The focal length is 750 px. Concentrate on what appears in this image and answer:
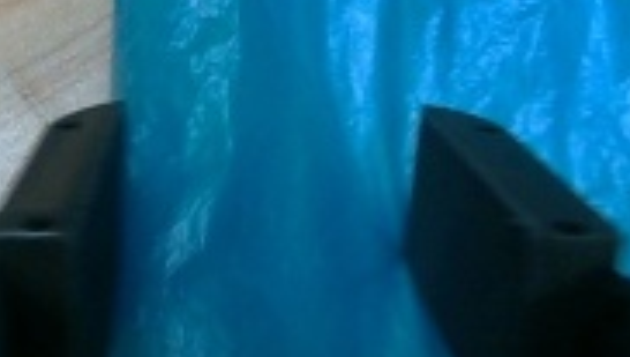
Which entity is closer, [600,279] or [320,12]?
[600,279]

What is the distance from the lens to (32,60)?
11.2 centimetres

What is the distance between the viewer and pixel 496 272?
0.08m

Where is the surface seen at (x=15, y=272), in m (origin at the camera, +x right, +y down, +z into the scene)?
(-0.029, 0.009, 0.070)

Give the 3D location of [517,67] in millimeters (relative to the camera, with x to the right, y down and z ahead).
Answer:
(26, -15, 105)

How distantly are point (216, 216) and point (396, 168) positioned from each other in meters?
0.02

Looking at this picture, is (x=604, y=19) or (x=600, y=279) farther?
(x=604, y=19)

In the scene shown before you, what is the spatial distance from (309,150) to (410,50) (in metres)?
0.02

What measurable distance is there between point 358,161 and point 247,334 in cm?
2.6

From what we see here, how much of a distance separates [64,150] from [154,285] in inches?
0.76

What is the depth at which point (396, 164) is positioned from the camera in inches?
3.91

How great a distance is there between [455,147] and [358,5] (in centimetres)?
2.7

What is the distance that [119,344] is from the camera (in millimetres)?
87

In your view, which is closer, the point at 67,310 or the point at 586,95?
the point at 67,310

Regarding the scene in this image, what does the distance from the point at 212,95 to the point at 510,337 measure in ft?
0.15

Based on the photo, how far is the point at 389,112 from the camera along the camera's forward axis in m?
0.10

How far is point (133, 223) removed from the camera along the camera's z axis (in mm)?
91

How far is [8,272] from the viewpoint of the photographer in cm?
7.0

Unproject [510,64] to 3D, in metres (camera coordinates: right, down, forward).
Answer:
(0.026, -0.015, 0.105)

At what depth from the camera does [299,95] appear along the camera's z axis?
9.8 centimetres

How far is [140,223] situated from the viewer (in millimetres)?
91
